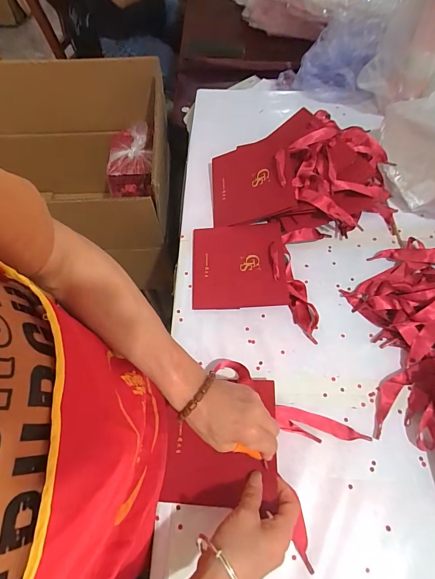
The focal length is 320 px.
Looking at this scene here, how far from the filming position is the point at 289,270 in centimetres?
48.8

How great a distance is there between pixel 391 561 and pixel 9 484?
1.342 feet

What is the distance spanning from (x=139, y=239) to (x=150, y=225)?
5.7 cm

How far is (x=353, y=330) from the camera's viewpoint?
0.464 meters

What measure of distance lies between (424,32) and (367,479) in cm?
69.2

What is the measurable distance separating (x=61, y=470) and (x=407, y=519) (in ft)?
1.317

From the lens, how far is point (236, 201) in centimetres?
53.7

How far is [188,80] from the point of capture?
3.006ft

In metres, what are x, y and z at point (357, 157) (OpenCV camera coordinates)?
(0.223, -0.210, 0.512)

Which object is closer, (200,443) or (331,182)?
(200,443)

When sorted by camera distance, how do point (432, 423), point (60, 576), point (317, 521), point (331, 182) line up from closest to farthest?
point (60, 576), point (317, 521), point (432, 423), point (331, 182)

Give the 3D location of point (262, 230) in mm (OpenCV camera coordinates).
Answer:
(71, -93, 510)

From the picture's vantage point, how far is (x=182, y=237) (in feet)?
1.748

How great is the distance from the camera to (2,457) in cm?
13.7

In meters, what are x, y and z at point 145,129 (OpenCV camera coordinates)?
(-0.187, -0.420, 0.844)

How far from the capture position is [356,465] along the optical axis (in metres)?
0.390

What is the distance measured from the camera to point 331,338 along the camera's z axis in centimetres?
45.7

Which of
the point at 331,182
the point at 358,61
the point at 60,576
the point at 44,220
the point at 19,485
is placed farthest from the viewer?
the point at 358,61

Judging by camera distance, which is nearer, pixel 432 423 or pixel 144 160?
pixel 432 423

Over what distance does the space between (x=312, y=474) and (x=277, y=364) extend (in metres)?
0.135

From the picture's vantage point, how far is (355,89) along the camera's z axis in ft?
2.172

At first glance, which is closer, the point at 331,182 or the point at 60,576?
the point at 60,576

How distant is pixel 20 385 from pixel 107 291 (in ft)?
0.551
